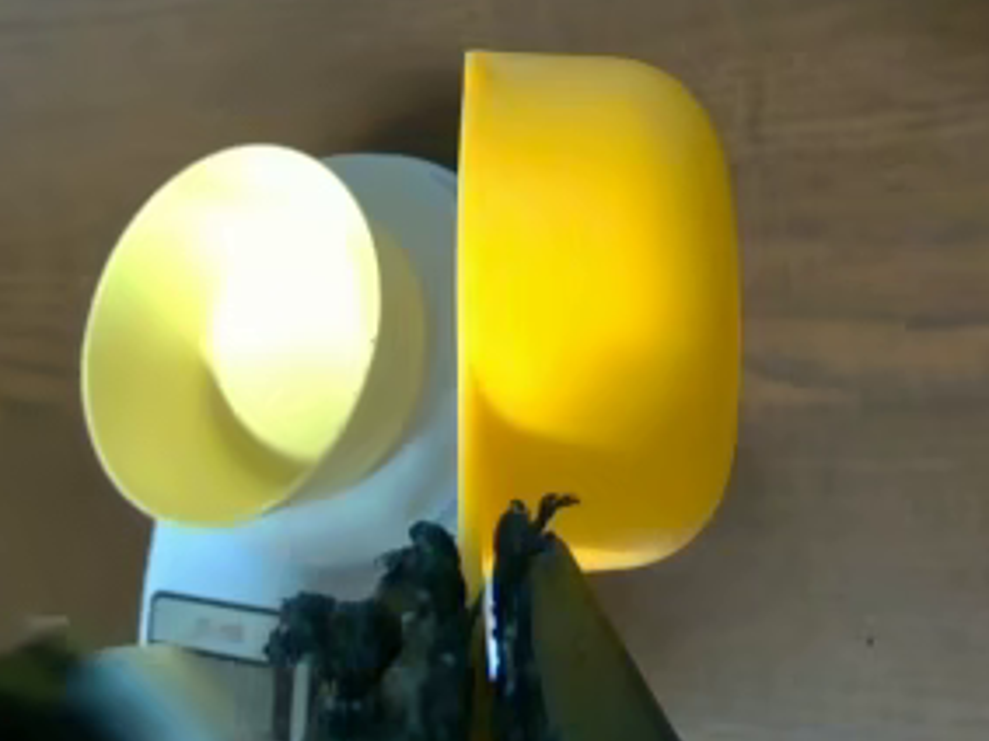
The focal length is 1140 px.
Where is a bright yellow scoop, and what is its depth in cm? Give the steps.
Pixel: (592, 176)
Edges: (599, 61), (599, 567)
Size in pixels = 567 − 61 = 506 px
Actual size ≈ 5.4 cm
Distance from the camera = focal length × actual size ÷ size in pixels = 1140 × 5.4 ÷ 506 = 12.2 cm
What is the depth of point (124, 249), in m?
0.379
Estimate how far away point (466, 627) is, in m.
0.083
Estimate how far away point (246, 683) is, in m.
0.380
